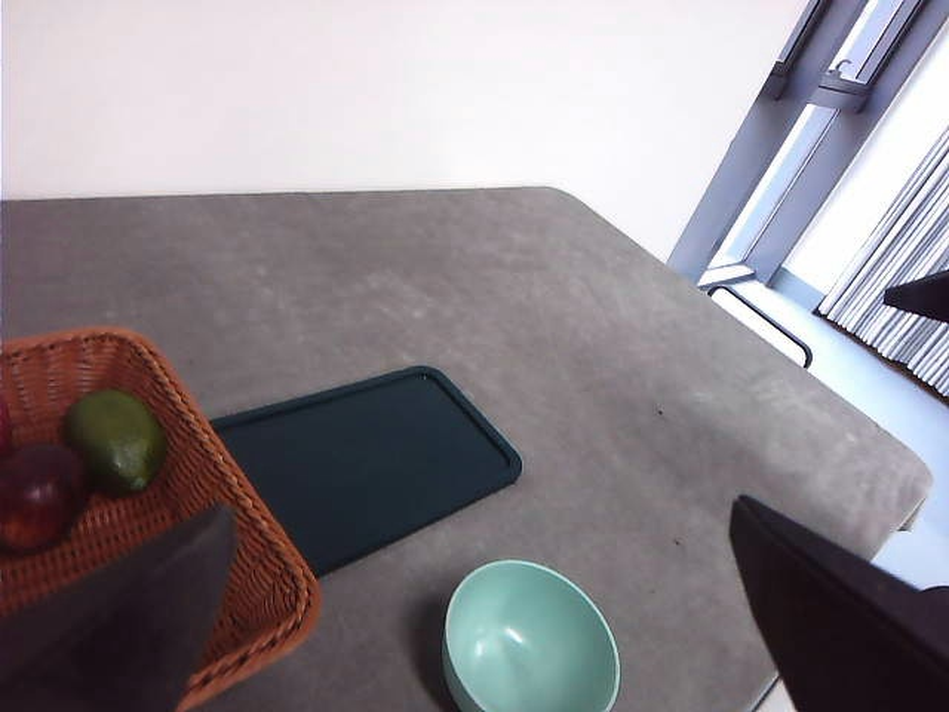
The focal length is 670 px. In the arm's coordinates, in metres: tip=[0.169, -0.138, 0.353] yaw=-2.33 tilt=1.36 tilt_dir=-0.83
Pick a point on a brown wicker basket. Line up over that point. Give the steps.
Brown wicker basket: pixel (272, 597)
Spot straight below the gripper: below the picture
Offset right in the picture ≈ -0.052 m
Offset up in the picture ≈ 0.177 m
Picture right, in the arm's axes = (cos(yaw), sin(yaw)) = (cos(-2.33), sin(-2.33)) = (-0.688, -0.725)
Picture up, in the arm's axes = (-sin(yaw), cos(yaw)) = (0.725, -0.688)
Move = offset right · picture right + offset up · picture up = -0.052 · (-0.688, -0.725) + 0.177 · (0.725, -0.688) = (0.164, -0.084) m
Goal = tip + move = (0.169, -0.138) + (0.164, -0.084) = (0.333, -0.222) m
Distance to move = √(0.164² + (-0.084)²) = 0.184 m
Lined up to begin with (within 0.02 m)? 0.184 ≥ 0.02, so no
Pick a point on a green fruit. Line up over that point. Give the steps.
Green fruit: pixel (116, 436)
Spot straight below the gripper: below the picture
Offset right in the picture ≈ -0.177 m
Offset up in the picture ≈ 0.256 m
Picture right, in the arm's axes = (cos(yaw), sin(yaw)) = (cos(-2.33), sin(-2.33)) = (-0.688, -0.725)
Picture up, in the arm's axes = (-sin(yaw), cos(yaw)) = (0.725, -0.688)
Move = offset right · picture right + offset up · picture up = -0.177 · (-0.688, -0.725) + 0.256 · (0.725, -0.688) = (0.307, -0.048) m
Goal = tip + move = (0.169, -0.138) + (0.307, -0.048) = (0.476, -0.186) m
Distance to move = √(0.307² + (-0.048)²) = 0.311 m
Lined up to begin with (within 0.02 m)? 0.311 ≥ 0.02, so no
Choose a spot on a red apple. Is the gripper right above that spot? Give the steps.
Red apple: pixel (45, 493)
Spot straight below the gripper: below the picture
Offset right in the picture ≈ -0.192 m
Offset up in the picture ≈ 0.201 m
Picture right, in the arm's axes = (cos(yaw), sin(yaw)) = (cos(-2.33), sin(-2.33)) = (-0.688, -0.725)
Picture up, in the arm's axes = (-sin(yaw), cos(yaw)) = (0.725, -0.688)
Move = offset right · picture right + offset up · picture up = -0.192 · (-0.688, -0.725) + 0.201 · (0.725, -0.688) = (0.278, 0.001) m
Goal = tip + move = (0.169, -0.138) + (0.278, 0.001) = (0.447, -0.137) m
Distance to move = √(0.278² + 0.001²) = 0.278 m
Lined up (within 0.02 m)? 0.278 ≥ 0.02, so no
